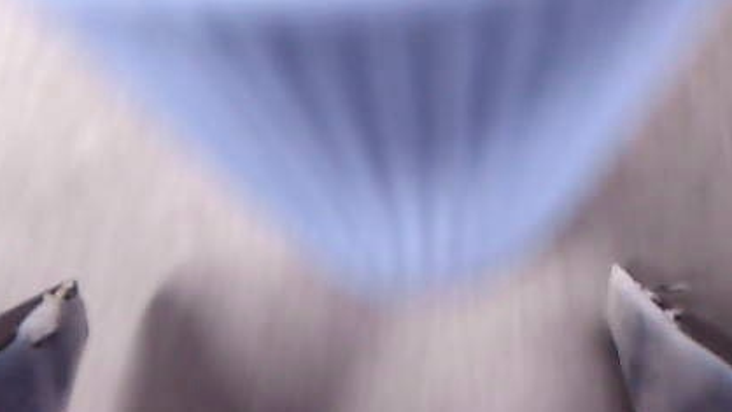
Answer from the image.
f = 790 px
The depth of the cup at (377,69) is six centimetres.
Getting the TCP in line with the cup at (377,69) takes zero centimetres right and six centimetres up.
